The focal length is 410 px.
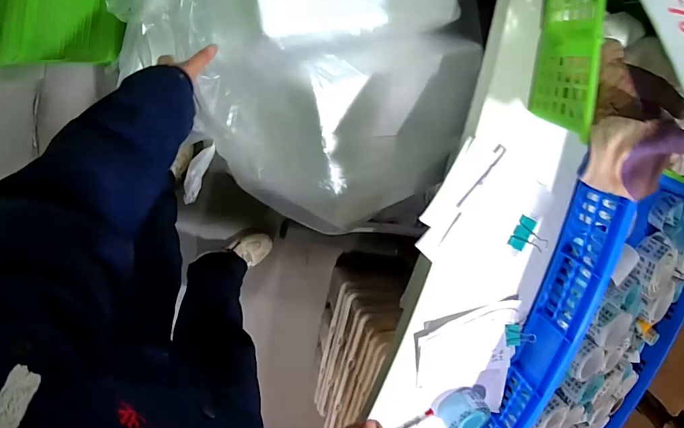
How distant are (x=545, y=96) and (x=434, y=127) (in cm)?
21.9

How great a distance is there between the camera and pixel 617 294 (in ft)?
1.754

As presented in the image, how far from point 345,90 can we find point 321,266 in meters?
0.828

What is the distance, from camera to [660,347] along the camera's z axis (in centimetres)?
62.0

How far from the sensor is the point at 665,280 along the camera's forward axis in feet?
1.773

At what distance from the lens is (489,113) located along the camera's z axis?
0.422 metres

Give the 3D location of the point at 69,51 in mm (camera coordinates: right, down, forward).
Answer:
(-389, -245, 471)

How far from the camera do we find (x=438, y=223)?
0.444 metres

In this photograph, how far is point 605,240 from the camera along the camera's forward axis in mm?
444

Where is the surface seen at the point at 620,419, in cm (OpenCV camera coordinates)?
(62.2, 43.0, 66.5)

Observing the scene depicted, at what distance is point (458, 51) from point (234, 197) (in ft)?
2.432

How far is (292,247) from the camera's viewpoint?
1197 mm

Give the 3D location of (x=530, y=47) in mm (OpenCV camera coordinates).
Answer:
(220, -194, 414)

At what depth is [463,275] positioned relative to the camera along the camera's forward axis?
48.6 centimetres

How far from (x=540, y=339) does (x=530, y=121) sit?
30.6 cm

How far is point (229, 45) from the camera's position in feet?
1.804
